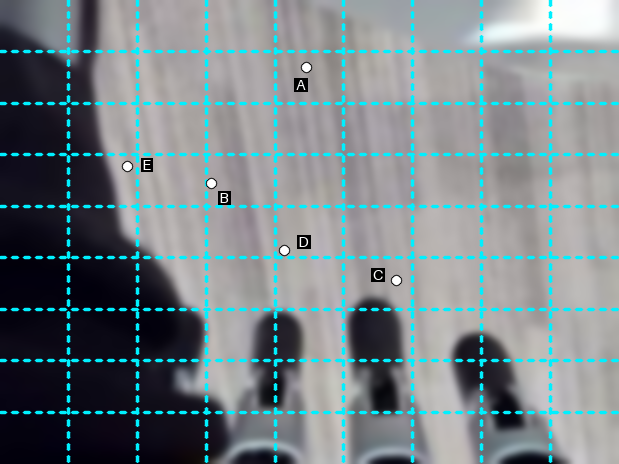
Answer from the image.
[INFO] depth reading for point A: 62 cm.
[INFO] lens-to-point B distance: 66 cm.
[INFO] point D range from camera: 65 cm.
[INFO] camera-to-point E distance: 68 cm.
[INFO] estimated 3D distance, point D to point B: 10 cm.
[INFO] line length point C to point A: 22 cm.
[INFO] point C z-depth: 62 cm.
